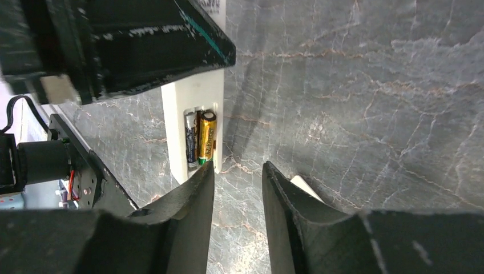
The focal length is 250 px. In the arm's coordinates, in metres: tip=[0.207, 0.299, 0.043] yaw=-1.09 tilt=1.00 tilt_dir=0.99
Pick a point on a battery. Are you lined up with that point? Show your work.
Battery: at (190, 117)
Spot straight below the gripper: (269, 158)
Error right in the picture: about -0.027 m
Error up in the picture: about 0.030 m
Picture right, in the arm's axes = (cos(yaw), sin(yaw)) = (cos(-1.09), sin(-1.09)) = (0.462, -0.887)
Picture up, in the arm's axes = (-sin(yaw), cos(yaw)) = (0.887, 0.462)
Move = error right * picture right + error up * picture up = -0.027 * (0.462, -0.887) + 0.030 * (0.887, 0.462) = (0.014, 0.038) m
New position = tip + move = (0.207, 0.299) + (0.014, 0.038) = (0.221, 0.337) m
Distance to move = sqrt(0.014^2 + 0.038^2) = 0.040 m
Lined up (within 0.02 m)? 0.040 >= 0.02, so no
